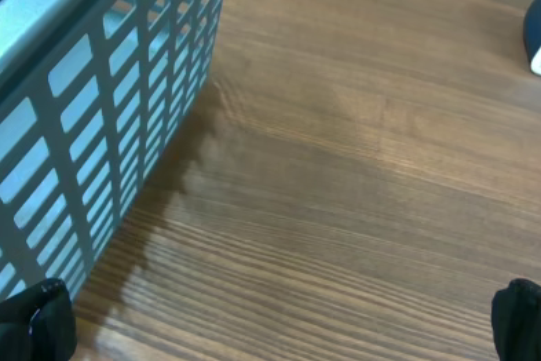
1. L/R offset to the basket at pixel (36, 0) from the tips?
Approximately 3.1 inches to the left.
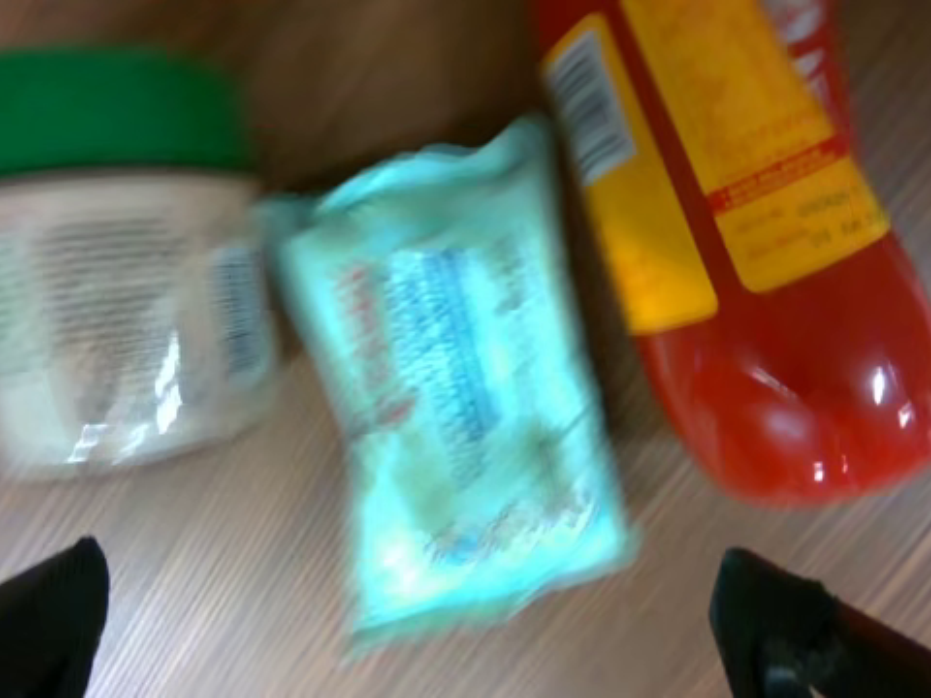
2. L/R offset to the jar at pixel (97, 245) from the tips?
Approximately 2.4 inches to the left.
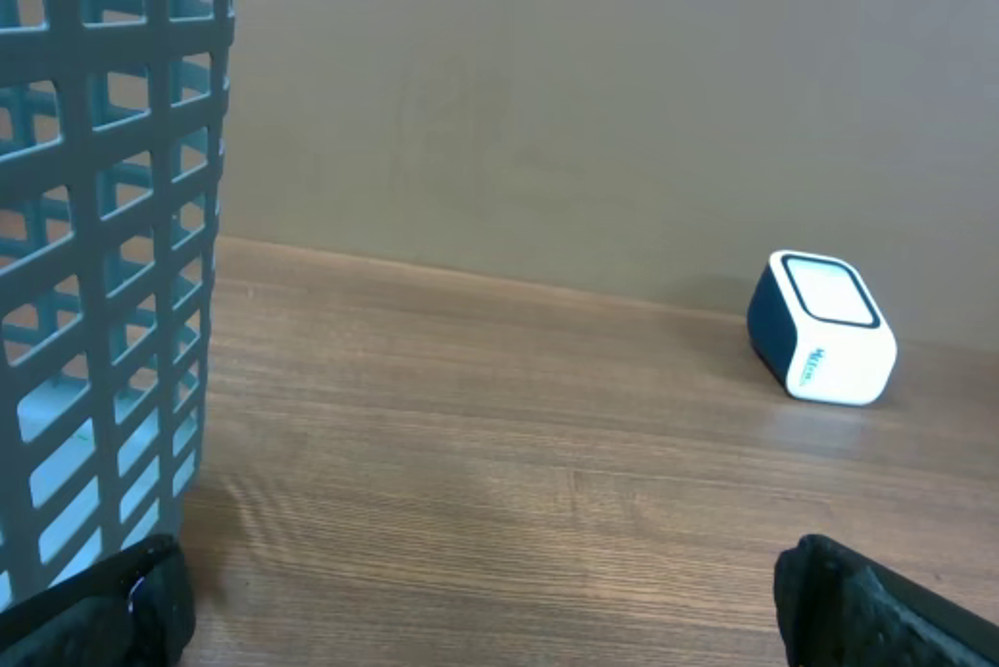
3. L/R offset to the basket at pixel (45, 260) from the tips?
Approximately 4.0 inches to the left.
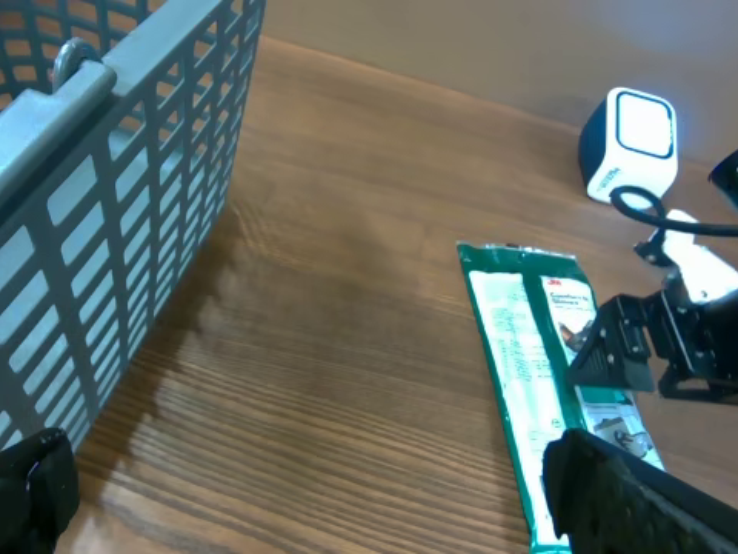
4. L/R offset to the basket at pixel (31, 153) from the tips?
Approximately 3.0 inches to the left.
